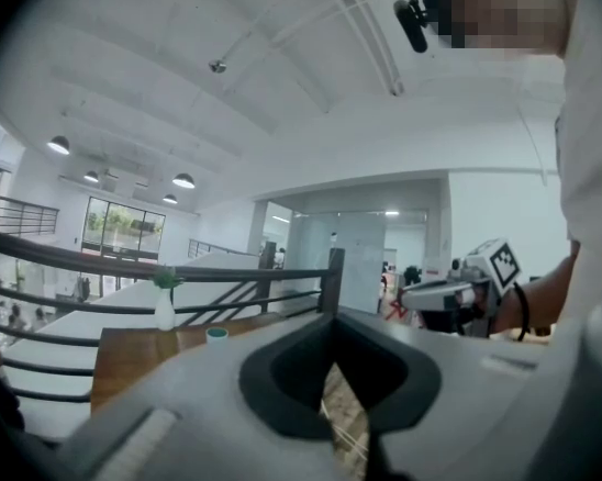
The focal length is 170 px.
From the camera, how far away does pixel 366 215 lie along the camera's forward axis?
15.037 ft

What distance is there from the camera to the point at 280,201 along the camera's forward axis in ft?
17.527

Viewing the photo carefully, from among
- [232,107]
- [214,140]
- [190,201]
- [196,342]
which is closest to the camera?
[196,342]

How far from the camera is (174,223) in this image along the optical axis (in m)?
6.780

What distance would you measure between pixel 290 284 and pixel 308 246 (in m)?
1.450

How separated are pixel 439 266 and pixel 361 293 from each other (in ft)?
7.622

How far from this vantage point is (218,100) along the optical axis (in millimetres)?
2920

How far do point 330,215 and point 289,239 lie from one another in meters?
1.638

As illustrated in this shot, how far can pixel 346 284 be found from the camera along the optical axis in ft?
15.621

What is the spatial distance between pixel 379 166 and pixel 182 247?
8.451 meters

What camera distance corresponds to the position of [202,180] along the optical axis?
6502 millimetres

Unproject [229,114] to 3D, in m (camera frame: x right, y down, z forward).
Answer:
(-1.878, -3.069, 3.389)

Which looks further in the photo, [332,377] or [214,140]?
[214,140]

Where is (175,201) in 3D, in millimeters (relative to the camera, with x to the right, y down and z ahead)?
(-5153, -1511, 5941)

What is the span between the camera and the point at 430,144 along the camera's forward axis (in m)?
1.570

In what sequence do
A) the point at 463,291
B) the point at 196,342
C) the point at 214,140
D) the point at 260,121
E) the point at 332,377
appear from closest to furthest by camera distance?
the point at 463,291, the point at 196,342, the point at 332,377, the point at 260,121, the point at 214,140

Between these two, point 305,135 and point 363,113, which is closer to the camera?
point 363,113

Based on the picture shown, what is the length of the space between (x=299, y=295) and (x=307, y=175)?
2.094 metres

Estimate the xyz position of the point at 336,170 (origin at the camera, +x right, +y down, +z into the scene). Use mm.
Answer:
(558, -1129, 2485)

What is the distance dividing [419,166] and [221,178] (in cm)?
606.2

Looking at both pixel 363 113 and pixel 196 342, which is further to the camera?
pixel 363 113

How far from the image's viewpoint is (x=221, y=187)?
5471 mm

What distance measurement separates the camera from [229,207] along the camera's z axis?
5.413 m
